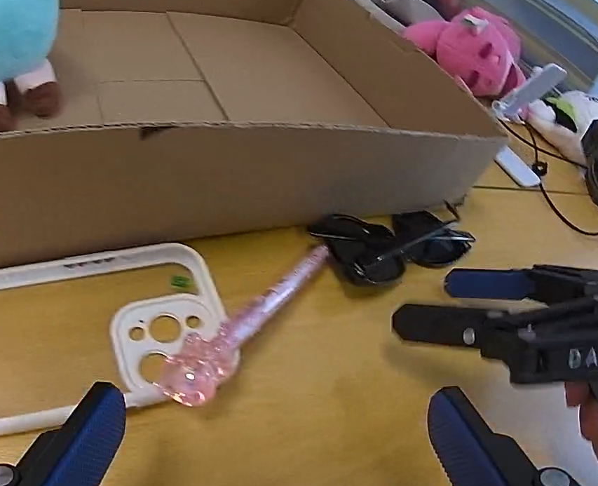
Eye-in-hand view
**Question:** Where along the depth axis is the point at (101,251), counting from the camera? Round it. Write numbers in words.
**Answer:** twenty centimetres

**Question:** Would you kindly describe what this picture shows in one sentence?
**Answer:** A wooden-looking table holds a white phone case, a sparkly pink stick with a clear pink end and a pair of black sunglasses in front of an open cardboard box, with soft toys in the background and gripper fingers at the edges.

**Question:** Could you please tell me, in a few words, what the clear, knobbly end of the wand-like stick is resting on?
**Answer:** On the phone case

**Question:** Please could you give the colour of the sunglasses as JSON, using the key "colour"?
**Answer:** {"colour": "black"}

